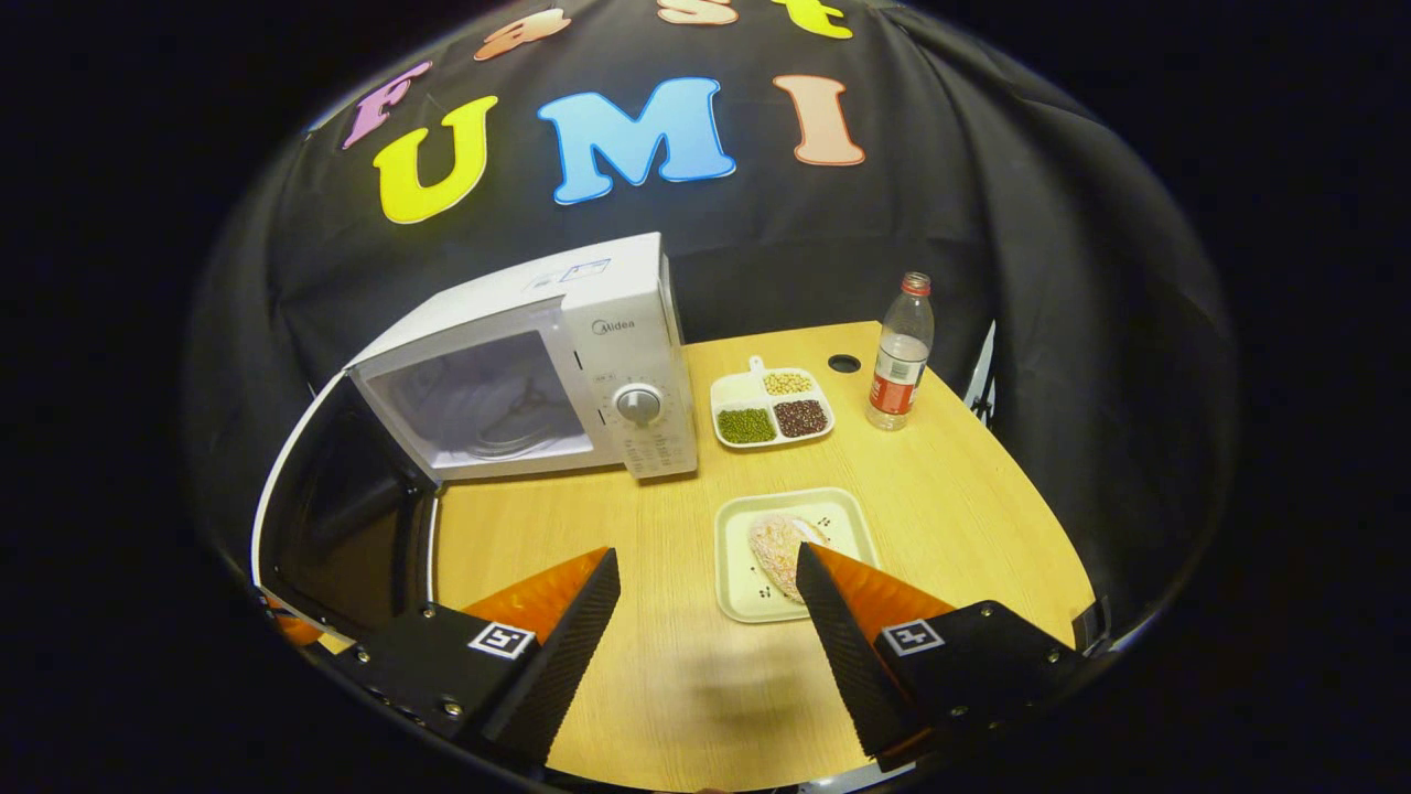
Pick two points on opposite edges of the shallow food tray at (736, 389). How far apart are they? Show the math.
Real span ≈ 16.2 cm
Edges: (711, 406), (823, 395)
Apparent span = √((823 − 711)² + (406 − 395)²) = 113 px
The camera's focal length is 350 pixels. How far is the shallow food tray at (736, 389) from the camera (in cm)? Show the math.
Distance = focal length × real span / apparent span = 350 × 16.2 / 113 = 50.2 cm
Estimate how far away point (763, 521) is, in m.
0.35
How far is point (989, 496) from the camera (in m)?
0.31
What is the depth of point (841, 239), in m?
0.60
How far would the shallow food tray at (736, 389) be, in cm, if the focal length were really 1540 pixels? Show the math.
Distance = focal length × real span / apparent span = 1540 × 16.2 / 113 = 220.8 cm
